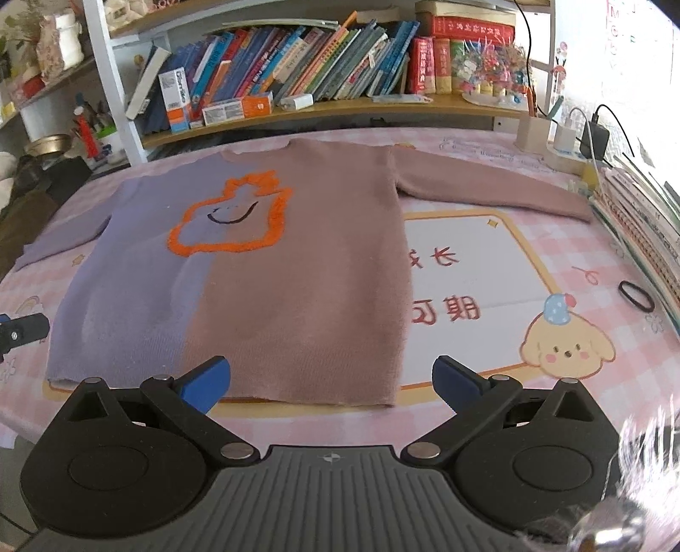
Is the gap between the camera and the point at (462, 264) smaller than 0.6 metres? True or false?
true
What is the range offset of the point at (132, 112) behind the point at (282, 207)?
0.146 metres
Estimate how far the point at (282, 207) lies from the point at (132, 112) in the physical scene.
0.466 metres
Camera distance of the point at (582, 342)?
0.200 metres
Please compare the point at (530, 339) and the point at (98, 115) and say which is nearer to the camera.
the point at (530, 339)
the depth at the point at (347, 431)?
0.182 metres
